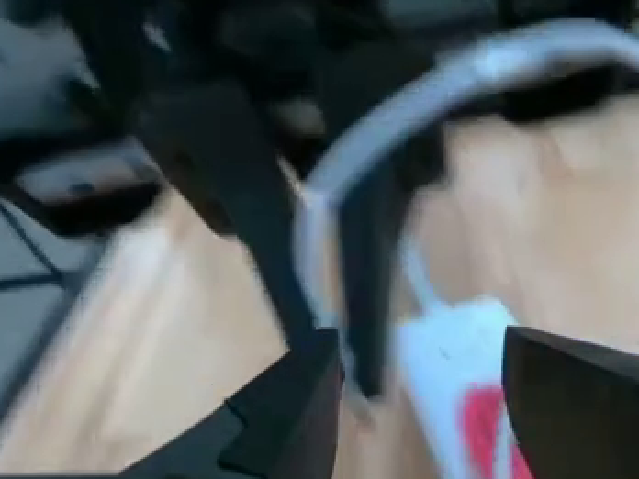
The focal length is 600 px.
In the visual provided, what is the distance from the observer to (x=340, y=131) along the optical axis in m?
0.162

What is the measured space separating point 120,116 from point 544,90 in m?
0.128

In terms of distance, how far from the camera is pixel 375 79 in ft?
0.531

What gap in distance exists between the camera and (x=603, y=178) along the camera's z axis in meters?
0.366

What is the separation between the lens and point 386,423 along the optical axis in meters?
0.256

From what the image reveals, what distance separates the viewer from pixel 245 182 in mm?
163

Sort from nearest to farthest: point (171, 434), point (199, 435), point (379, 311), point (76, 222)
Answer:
point (199, 435)
point (379, 311)
point (76, 222)
point (171, 434)

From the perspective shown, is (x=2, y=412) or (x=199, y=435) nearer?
(x=199, y=435)

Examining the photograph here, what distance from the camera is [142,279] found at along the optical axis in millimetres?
392

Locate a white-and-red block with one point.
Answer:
(461, 402)

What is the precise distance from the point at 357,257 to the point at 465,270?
0.643ft

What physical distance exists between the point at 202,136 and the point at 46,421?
0.216 m

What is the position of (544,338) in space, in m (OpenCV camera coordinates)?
(0.037, 0.016, 0.095)

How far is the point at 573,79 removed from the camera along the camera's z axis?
177 millimetres

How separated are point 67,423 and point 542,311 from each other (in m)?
0.244

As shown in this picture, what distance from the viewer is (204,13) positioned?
16.5 cm

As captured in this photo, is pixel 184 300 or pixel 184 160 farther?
pixel 184 300

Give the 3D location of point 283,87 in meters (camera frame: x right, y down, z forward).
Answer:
(-0.010, -0.044, 0.173)
